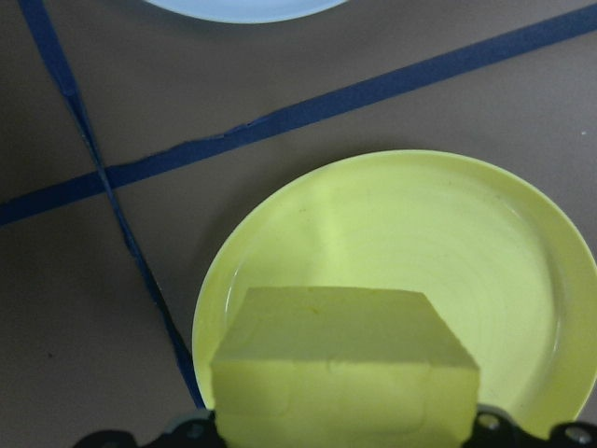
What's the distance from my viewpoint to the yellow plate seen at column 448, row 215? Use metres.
About 0.200 m.
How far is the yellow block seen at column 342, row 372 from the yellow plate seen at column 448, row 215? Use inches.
Straight line: 4.8 in.
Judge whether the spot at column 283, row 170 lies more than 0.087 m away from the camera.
yes
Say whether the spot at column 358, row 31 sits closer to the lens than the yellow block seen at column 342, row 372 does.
no
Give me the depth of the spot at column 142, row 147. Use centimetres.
19.5 cm from the camera.
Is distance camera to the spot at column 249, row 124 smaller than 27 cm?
yes
